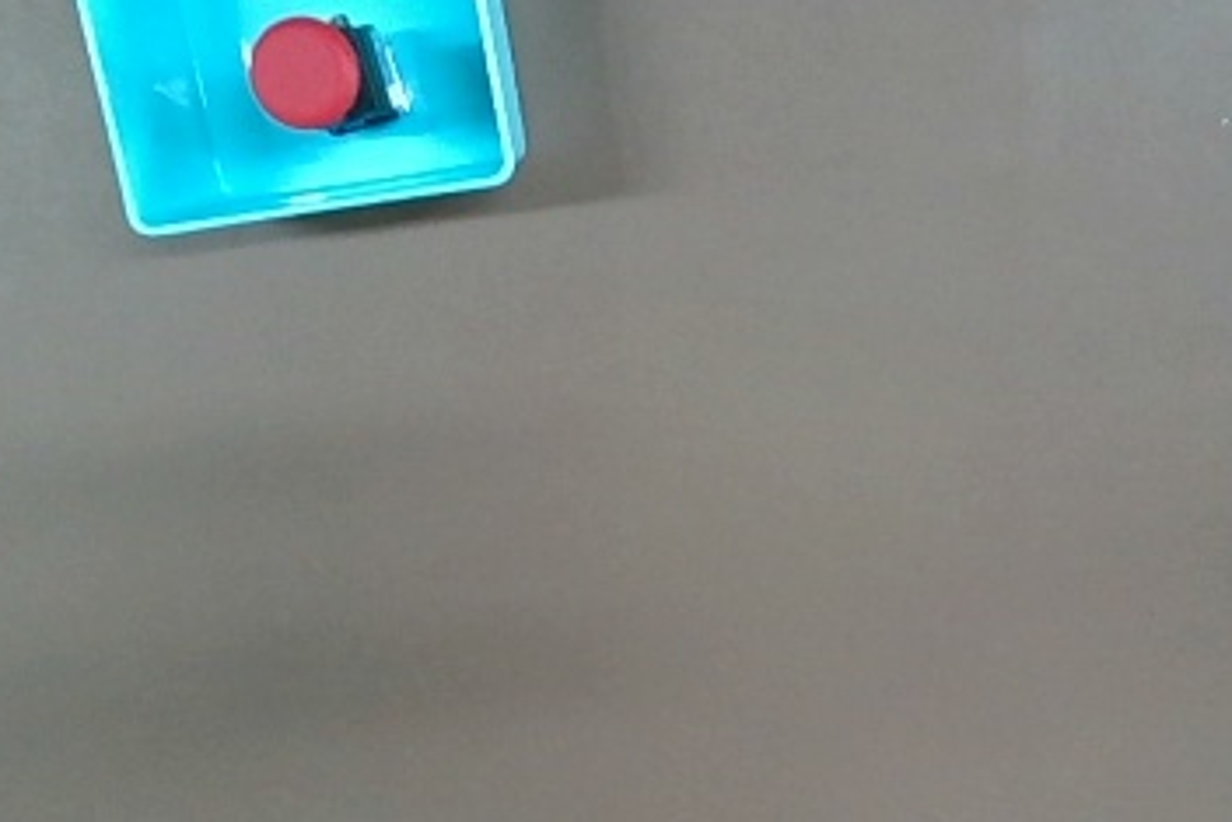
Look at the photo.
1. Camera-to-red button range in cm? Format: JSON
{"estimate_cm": 47}
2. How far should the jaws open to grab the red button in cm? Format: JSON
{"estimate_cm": 4}
